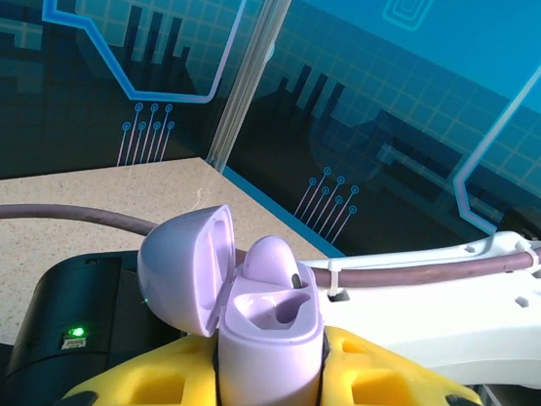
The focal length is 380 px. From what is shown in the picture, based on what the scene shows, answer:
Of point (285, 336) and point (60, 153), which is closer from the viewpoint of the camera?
point (285, 336)

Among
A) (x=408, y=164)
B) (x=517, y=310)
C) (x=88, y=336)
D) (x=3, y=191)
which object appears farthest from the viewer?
(x=408, y=164)

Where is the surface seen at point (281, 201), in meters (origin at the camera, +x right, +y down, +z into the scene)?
(0.026, -0.003, 0.911)

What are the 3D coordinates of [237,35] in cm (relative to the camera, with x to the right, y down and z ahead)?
(-7.0, -35.4, 80.8)

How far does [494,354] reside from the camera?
0.157 meters

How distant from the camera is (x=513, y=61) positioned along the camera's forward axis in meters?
0.615

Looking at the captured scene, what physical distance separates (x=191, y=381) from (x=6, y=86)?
1.994ft

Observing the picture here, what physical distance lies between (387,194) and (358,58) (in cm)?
27.5

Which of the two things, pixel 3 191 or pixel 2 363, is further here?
pixel 3 191

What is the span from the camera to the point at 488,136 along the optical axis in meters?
0.651

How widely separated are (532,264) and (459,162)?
571 millimetres

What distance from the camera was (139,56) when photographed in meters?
0.656

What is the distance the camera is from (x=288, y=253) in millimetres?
90

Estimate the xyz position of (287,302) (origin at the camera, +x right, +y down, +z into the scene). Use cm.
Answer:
(0.4, 2.1, 8.0)

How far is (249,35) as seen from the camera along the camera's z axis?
2.735 ft

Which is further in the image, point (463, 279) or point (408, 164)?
point (408, 164)

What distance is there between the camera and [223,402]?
2.76 inches

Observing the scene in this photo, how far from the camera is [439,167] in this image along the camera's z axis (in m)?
0.704

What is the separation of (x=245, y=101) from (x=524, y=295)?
80.7 cm

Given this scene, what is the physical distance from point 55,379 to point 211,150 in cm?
87.5

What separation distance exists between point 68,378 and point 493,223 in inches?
28.41

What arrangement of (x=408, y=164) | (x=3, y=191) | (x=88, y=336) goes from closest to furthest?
(x=88, y=336) → (x=3, y=191) → (x=408, y=164)

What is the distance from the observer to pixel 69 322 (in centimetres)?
12.3
